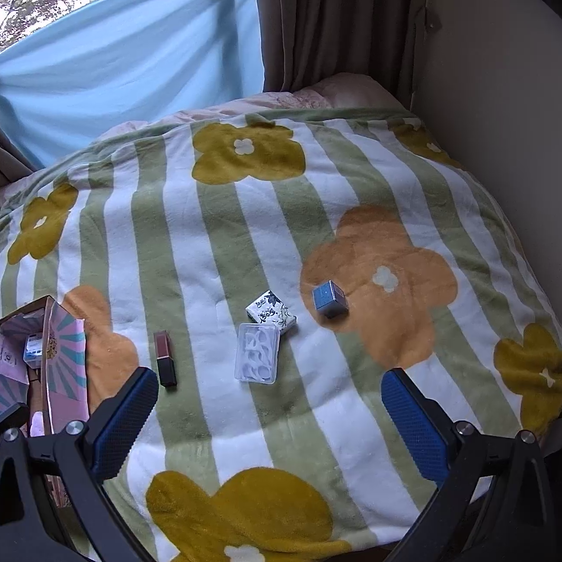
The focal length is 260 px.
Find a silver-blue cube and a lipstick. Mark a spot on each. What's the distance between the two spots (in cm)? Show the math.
Silver-blue cube: pixel (329, 299), depth ≈ 35.8 cm
Lipstick: pixel (165, 359), depth ≈ 34.6 cm
Difference in the image plane ≈ 24.6 cm
Depth difference = 35.8 - 34.6 = 1.2 cm
Straight-line distance = √(difference in the image plane² + depth difference²) = √(24.6² + 1.2²) = 24.6 cm
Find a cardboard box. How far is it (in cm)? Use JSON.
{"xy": [67, 350], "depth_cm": 31.4}
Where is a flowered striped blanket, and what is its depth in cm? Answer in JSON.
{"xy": [181, 242], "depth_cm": 43.5}
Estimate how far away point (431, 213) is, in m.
0.415
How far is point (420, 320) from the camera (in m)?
0.353
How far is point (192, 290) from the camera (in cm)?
40.6
